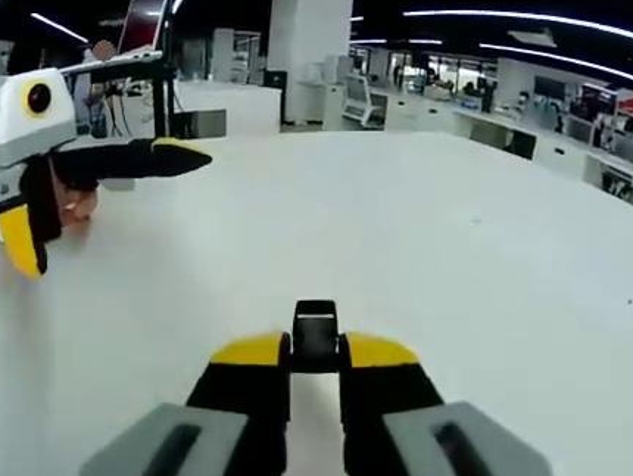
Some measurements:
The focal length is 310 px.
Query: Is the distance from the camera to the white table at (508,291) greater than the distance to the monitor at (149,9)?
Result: No
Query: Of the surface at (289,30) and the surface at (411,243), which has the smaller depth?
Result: The surface at (411,243)
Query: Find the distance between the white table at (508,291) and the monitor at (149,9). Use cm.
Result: 91.6 centimeters
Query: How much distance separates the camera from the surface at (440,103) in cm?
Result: 262.8 centimeters
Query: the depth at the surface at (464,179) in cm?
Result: 47.3 centimeters
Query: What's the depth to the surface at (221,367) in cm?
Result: 9.4 centimeters
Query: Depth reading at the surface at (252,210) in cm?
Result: 31.5 centimeters
